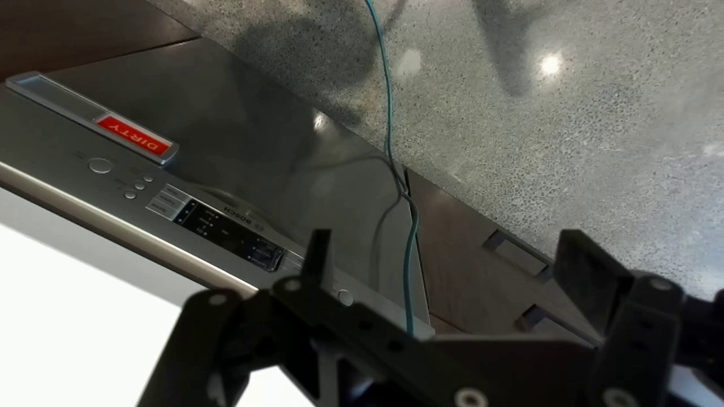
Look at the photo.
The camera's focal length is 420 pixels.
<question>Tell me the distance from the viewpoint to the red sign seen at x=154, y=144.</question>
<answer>Approximately 0.512 m.</answer>
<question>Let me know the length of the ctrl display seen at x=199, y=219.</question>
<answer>About 0.119 m, I think.</answer>
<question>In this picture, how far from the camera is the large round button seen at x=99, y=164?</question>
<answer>It's about 0.425 m away.</answer>
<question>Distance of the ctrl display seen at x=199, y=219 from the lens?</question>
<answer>Maybe 0.448 m.</answer>
